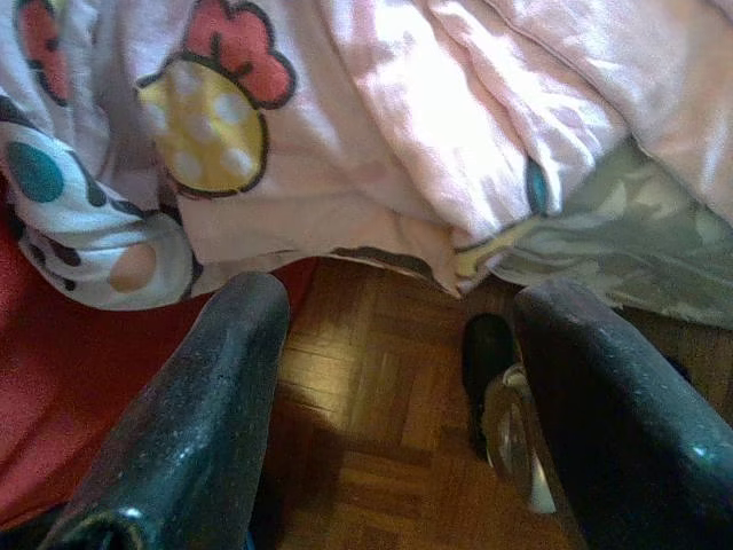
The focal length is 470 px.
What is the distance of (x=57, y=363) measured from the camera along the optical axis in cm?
26.4

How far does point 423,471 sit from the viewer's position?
646mm

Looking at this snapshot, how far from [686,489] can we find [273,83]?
0.197 metres

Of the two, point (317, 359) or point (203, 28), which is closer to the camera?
point (203, 28)

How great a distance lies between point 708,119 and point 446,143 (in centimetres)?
12.0

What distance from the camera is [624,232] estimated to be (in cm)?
28.1

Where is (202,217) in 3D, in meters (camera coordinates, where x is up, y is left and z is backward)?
(0.031, 0.088, -0.243)

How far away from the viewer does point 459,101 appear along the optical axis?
0.187 m

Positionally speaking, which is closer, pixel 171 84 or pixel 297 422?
pixel 171 84

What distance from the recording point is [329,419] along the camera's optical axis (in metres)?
0.660

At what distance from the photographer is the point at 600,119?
0.196 meters

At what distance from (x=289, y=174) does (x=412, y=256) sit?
8.1cm

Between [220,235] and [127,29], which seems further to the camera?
[220,235]

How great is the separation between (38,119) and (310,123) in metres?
0.116

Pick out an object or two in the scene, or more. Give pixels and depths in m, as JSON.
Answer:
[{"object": "wooden floor", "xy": [378, 411], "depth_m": 0.654}]

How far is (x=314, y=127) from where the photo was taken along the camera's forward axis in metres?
0.205

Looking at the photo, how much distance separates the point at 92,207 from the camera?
0.702 feet

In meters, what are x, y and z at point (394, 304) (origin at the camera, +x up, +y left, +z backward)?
(-0.041, -0.037, -0.655)
